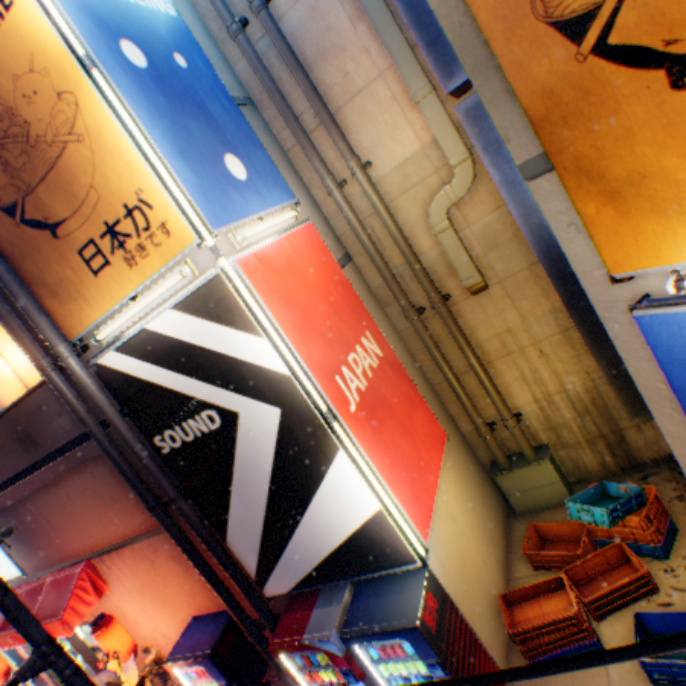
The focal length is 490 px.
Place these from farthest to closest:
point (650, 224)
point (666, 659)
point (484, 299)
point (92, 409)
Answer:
1. point (484, 299)
2. point (92, 409)
3. point (666, 659)
4. point (650, 224)

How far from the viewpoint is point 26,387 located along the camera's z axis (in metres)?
8.80

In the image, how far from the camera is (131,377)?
20.5 ft

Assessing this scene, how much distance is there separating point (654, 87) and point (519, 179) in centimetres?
297

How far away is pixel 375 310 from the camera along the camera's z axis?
28.2ft

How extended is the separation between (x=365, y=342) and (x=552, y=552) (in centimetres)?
431

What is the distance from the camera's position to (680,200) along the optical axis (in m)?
3.20

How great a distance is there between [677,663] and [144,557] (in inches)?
295

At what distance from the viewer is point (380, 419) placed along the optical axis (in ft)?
22.2

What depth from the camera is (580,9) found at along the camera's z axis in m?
2.99

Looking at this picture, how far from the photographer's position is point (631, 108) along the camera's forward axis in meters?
3.10

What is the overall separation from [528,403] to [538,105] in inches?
247

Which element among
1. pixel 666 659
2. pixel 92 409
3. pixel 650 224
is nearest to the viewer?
pixel 650 224

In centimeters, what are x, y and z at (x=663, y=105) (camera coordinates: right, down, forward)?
(181, -134, 296)

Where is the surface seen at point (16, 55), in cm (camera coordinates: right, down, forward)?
(-344, -301, 491)

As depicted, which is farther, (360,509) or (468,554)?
(468,554)

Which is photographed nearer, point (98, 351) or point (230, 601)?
point (98, 351)

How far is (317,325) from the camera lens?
254 inches

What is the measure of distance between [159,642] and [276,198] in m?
8.49

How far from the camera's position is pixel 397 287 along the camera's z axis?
27.3 feet

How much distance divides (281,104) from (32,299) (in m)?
4.69

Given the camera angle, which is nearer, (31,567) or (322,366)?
(322,366)

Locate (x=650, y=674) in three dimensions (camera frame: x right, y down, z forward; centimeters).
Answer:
(345, 376, 574)
